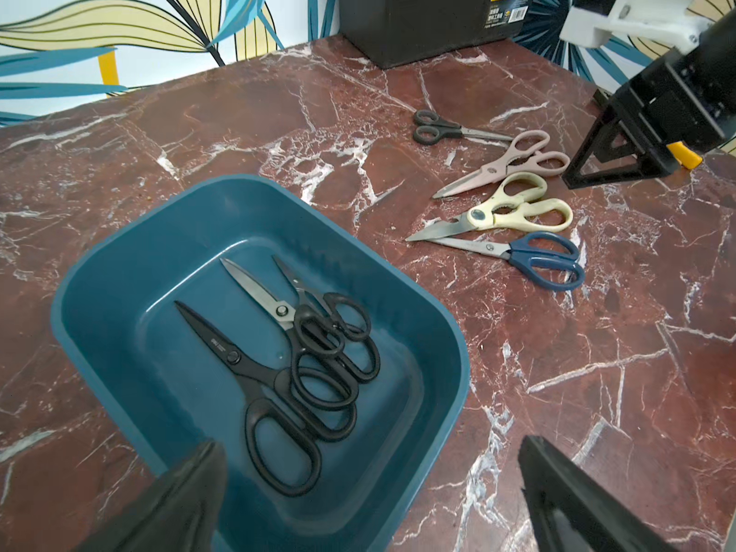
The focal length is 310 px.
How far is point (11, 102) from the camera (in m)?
0.37
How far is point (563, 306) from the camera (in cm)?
29.3
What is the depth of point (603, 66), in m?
0.57
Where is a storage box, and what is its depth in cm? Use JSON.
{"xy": [132, 267], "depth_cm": 23.0}
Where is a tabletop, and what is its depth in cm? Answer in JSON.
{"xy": [600, 383], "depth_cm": 25.5}
